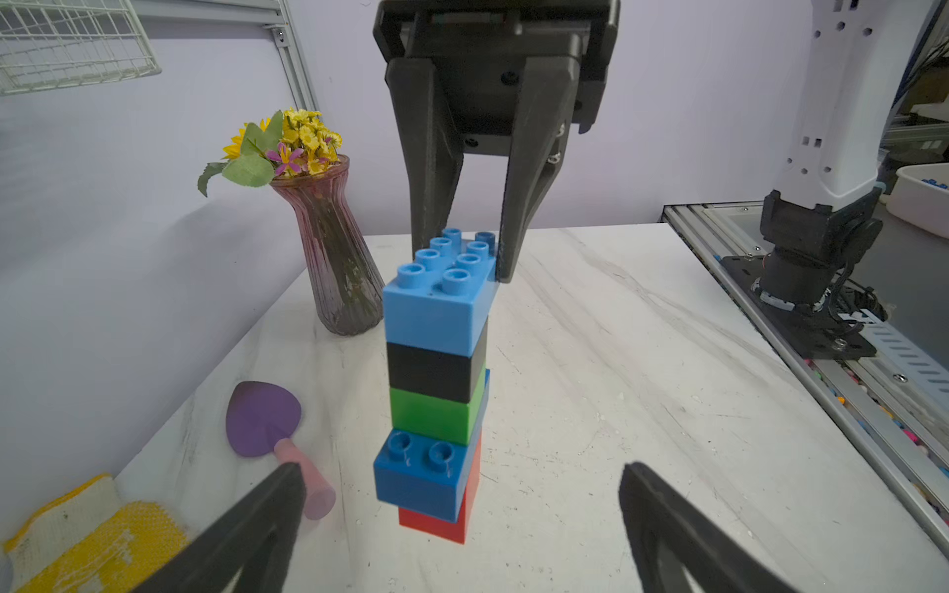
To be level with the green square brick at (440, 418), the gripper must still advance 29 millimeters.
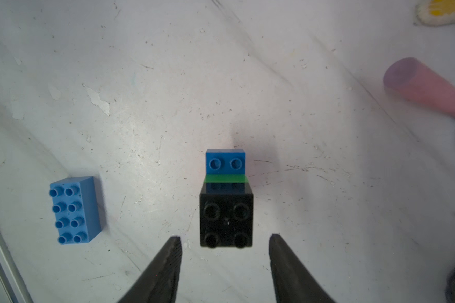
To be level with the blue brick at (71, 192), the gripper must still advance 79 millimeters.
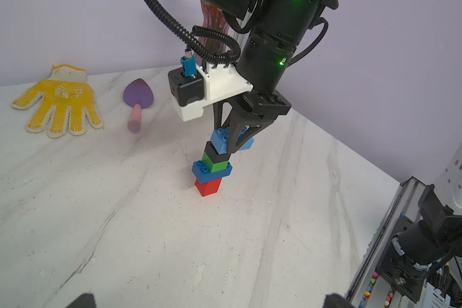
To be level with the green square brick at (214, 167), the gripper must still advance 283 millimeters.
